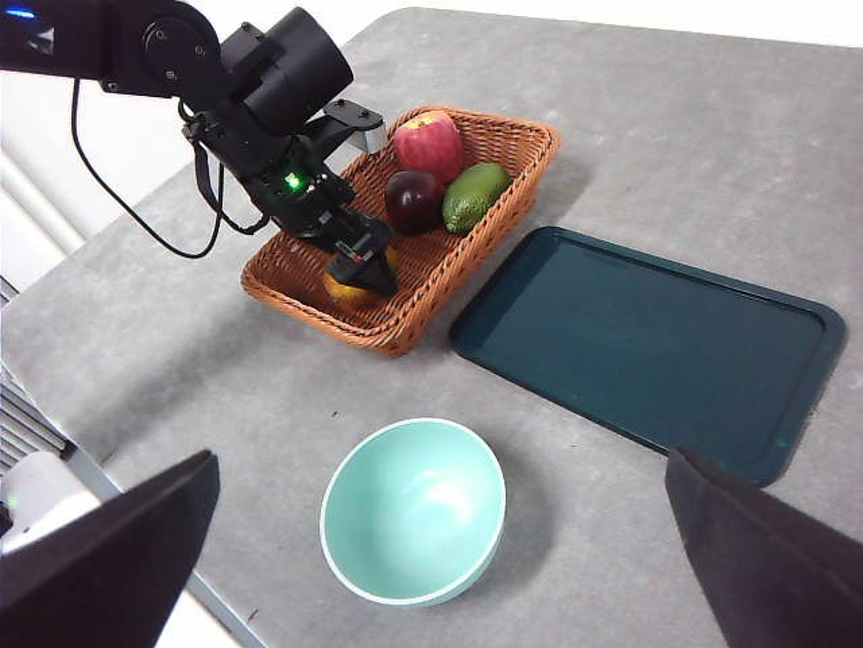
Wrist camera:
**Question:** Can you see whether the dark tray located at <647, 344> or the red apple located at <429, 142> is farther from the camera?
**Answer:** red apple

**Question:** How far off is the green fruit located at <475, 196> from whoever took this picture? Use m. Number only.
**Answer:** 0.550

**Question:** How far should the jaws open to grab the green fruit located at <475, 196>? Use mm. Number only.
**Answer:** 43

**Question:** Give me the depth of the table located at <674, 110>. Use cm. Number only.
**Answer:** 65.3

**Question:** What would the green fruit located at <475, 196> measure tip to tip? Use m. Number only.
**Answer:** 0.075

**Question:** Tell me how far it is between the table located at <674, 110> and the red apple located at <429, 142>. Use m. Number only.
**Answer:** 0.272

